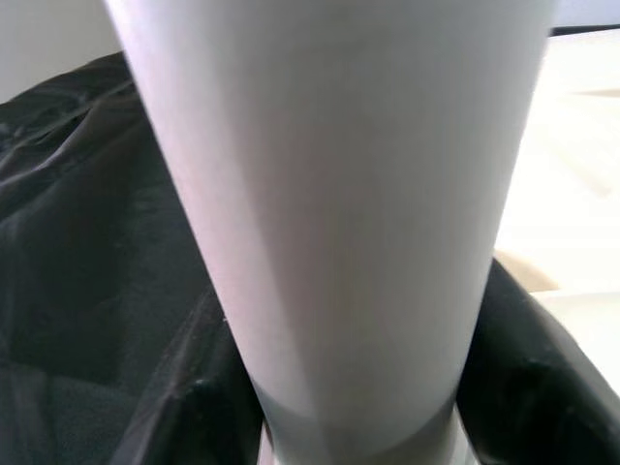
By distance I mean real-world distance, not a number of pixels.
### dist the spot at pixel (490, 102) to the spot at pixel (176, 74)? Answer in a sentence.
My estimate is 3.6cm.

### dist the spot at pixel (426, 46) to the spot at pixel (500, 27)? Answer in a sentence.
My estimate is 0.8cm.

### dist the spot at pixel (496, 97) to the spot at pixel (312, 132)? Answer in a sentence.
My estimate is 2.2cm.

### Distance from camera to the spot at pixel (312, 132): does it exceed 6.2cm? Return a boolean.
False

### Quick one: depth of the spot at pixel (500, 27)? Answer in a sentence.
Its depth is about 4.0cm.

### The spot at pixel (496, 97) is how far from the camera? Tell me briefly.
Approximately 4.5cm.

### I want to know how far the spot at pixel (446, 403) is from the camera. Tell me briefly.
About 6.1cm.

